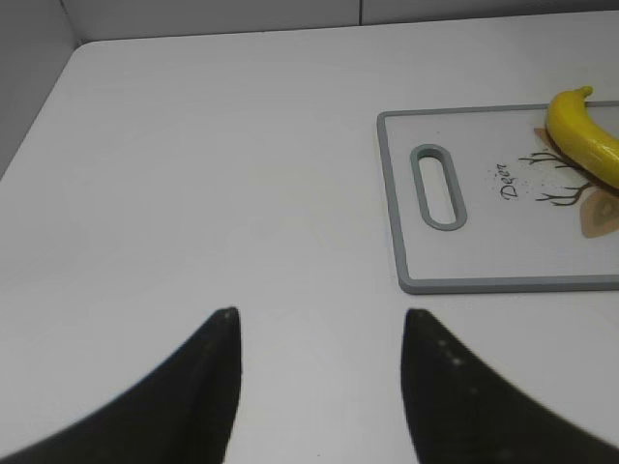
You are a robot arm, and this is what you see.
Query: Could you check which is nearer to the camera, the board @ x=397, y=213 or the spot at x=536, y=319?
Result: spot at x=536, y=319
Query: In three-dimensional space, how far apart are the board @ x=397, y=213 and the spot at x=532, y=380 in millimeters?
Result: 172
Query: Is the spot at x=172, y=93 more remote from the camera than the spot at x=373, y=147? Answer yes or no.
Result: yes
